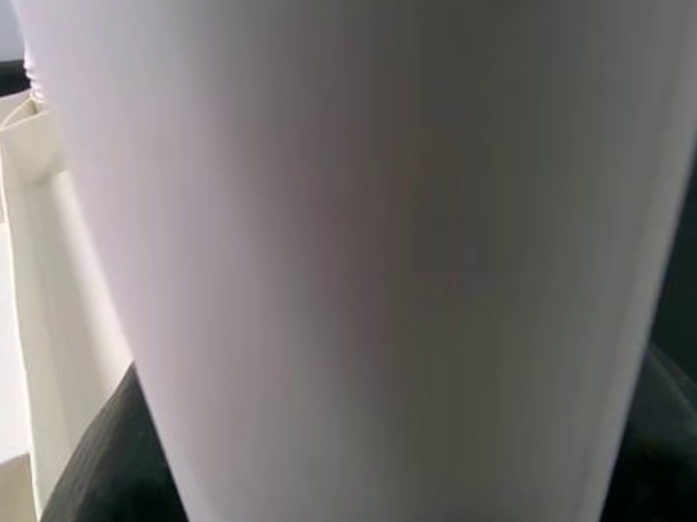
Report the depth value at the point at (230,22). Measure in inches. ~2 inches
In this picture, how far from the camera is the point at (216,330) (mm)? ~60 millimetres
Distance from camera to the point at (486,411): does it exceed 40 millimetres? yep
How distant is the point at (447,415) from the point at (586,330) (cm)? ~2 centimetres
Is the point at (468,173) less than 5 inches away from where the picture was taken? yep
